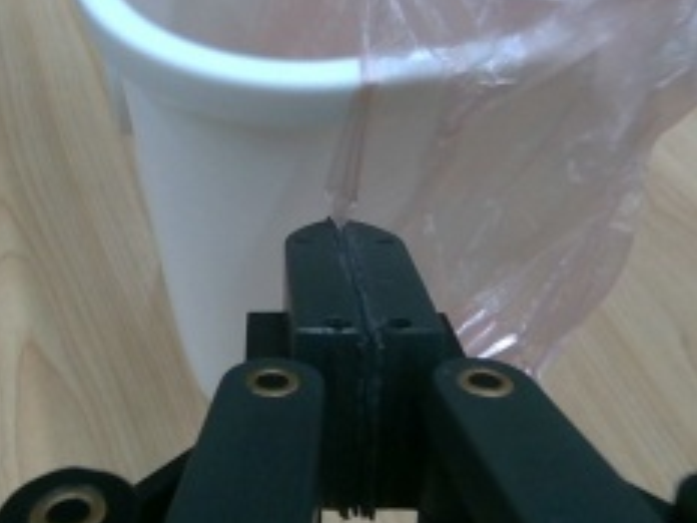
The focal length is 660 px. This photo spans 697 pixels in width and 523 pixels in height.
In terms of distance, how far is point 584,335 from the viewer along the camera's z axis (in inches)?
10.18

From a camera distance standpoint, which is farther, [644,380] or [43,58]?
[43,58]

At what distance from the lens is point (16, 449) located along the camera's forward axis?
0.204 meters

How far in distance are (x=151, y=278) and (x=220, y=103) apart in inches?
6.61

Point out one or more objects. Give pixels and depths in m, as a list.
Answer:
- bin [226,175]: 0.117 m

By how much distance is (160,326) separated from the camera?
0.775 ft

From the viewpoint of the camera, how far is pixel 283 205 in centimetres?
12.1

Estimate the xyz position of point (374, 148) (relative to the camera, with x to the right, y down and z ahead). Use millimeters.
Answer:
(4, -18, 105)

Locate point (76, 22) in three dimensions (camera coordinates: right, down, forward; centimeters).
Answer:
(-14.6, -12.9, 33.3)

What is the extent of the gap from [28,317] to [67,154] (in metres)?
0.084

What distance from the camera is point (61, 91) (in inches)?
11.88

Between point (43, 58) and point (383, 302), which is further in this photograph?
point (43, 58)

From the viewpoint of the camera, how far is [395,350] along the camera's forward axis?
0.261ft

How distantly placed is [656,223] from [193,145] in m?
0.245

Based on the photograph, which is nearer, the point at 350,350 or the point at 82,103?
the point at 350,350

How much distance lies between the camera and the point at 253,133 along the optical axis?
0.330 ft

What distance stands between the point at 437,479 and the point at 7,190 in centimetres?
24.9

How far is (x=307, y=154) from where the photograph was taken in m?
0.106
